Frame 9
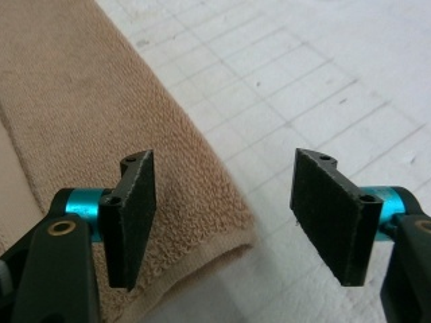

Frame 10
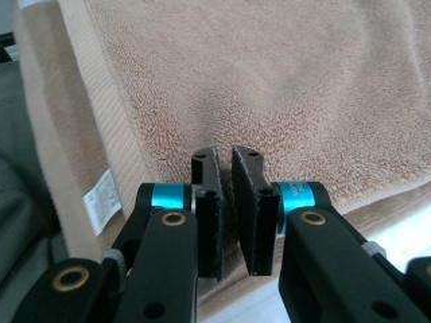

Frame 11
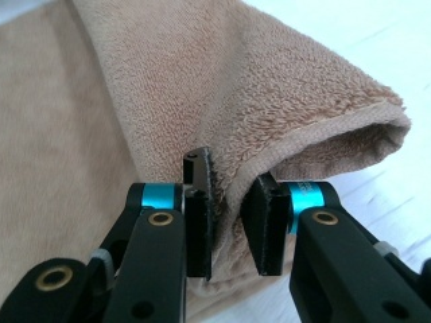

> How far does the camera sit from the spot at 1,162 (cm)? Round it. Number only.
20
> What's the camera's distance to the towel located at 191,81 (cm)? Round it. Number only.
17
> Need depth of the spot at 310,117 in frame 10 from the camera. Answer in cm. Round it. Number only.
19
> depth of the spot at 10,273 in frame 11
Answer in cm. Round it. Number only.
15
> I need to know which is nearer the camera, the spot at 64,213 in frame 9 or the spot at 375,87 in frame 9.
spot at 64,213 in frame 9
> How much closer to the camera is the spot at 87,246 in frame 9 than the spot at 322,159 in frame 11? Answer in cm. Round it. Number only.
9
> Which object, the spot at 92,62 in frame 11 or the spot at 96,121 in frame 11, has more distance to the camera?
spot at 92,62 in frame 11
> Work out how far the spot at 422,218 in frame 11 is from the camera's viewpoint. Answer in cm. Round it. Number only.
16
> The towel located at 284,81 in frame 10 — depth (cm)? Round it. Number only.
20
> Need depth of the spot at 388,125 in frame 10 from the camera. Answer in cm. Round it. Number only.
19
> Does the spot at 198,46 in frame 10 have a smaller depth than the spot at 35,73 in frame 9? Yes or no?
No.
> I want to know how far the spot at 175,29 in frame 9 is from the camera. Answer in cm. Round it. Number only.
19
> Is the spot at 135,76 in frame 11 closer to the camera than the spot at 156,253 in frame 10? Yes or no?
No.
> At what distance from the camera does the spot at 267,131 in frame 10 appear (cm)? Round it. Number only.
18
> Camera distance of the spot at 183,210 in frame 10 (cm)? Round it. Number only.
7
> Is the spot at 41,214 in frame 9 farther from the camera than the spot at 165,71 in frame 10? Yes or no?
No.
